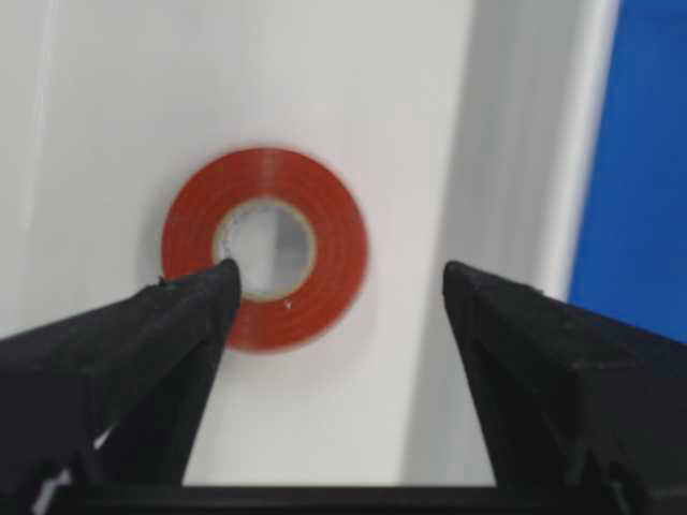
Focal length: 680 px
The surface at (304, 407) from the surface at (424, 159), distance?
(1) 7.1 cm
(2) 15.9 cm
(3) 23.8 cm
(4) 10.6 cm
4

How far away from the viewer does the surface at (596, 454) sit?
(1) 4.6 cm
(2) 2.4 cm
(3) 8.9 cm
3

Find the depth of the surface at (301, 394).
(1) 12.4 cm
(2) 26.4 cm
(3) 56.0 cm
2

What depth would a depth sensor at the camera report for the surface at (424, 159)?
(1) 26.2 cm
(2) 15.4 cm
1

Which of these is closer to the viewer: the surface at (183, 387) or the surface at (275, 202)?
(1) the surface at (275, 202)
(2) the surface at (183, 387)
2

